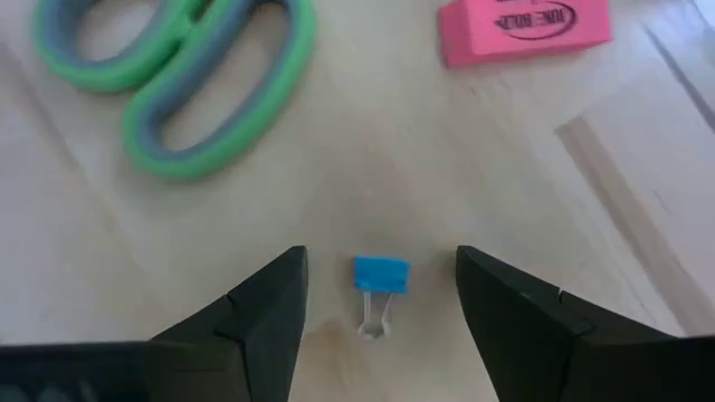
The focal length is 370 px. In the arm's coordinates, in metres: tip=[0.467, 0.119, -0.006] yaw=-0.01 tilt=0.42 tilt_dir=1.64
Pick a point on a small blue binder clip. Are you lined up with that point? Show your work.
Small blue binder clip: pixel (380, 277)
Where the gripper would land: (389, 261)
Gap right in the picture ≈ -0.003 m
Gap up in the picture ≈ -0.004 m
Picture right, in the arm's axes = (cos(yaw), sin(yaw)) = (cos(-0.01), sin(-0.01)) = (1.000, -0.010)
Picture up, in the arm's axes = (-sin(yaw), cos(yaw)) = (0.010, 1.000)
Move = gap right × picture right + gap up × picture up = -0.003 × (1.000, -0.010) + (-0.004) × (0.010, 1.000) = (-0.003, -0.004) m
Target = tip + move = (0.467, 0.119) + (-0.003, -0.004) = (0.464, 0.115) m
Distance to move = √((-0.003)² + (-0.004)²) = 0.005 m
Lined up (within 0.02 m)? 0.005 < 0.02, so yes
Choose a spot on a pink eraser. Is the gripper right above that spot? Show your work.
Pink eraser: pixel (523, 27)
Where the gripper would land: (389, 261)
Gap right in the picture ≈ 0.040 m
Gap up in the picture ≈ 0.070 m
Picture right, in the arm's axes = (cos(yaw), sin(yaw)) = (cos(-0.01), sin(-0.01)) = (1.000, -0.010)
Picture up, in the arm's axes = (-sin(yaw), cos(yaw)) = (0.010, 1.000)
Move = gap right × picture right + gap up × picture up = 0.040 × (1.000, -0.010) + 0.070 × (0.010, 1.000) = (0.041, 0.070) m
Target = tip + move = (0.467, 0.119) + (0.041, 0.070) = (0.508, 0.189) m
Distance to move = √(0.041² + 0.070²) = 0.081 m
Lined up (within 0.02 m)? 0.081 ≥ 0.02, so no
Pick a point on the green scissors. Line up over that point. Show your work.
Green scissors: pixel (179, 83)
Where the gripper would land: (389, 261)
Gap right in the picture ≈ -0.063 m
Gap up in the picture ≈ 0.053 m
Picture right, in the arm's axes = (cos(yaw), sin(yaw)) = (cos(-0.01), sin(-0.01)) = (1.000, -0.010)
Picture up, in the arm's axes = (-sin(yaw), cos(yaw)) = (0.010, 1.000)
Move = gap right × picture right + gap up × picture up = -0.063 × (1.000, -0.010) + 0.053 × (0.010, 1.000) = (-0.062, 0.054) m
Target = tip + move = (0.467, 0.119) + (-0.062, 0.054) = (0.405, 0.173) m
Distance to move = √((-0.062)² + 0.054²) = 0.082 m
Already lined up (within 0.02 m)? 0.082 ≥ 0.02, so no
